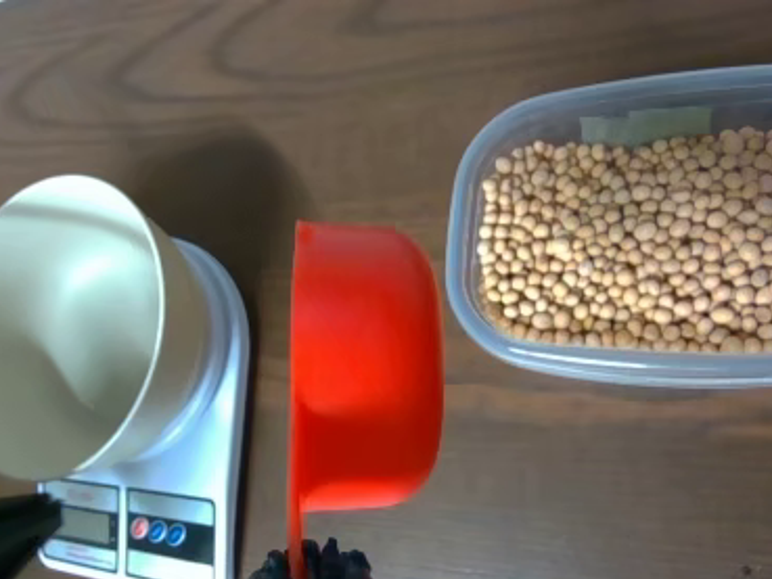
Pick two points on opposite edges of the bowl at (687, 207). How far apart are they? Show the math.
Actual size ~ 12.2 cm
Opposite edges: (687, 74), (687, 385)
Apparent size = 385 - 74 = 311 px
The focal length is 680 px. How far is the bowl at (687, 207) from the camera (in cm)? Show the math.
Distance = focal length * actual size / apparent size = 680 * 12.2 / 311 = 26.7 cm
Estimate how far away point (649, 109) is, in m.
0.274
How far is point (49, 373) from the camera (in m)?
0.437
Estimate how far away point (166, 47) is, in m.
0.491
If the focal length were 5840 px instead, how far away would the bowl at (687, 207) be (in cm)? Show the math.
Distance = focal length * actual size / apparent size = 5840 * 12.2 / 311 = 229.1 cm
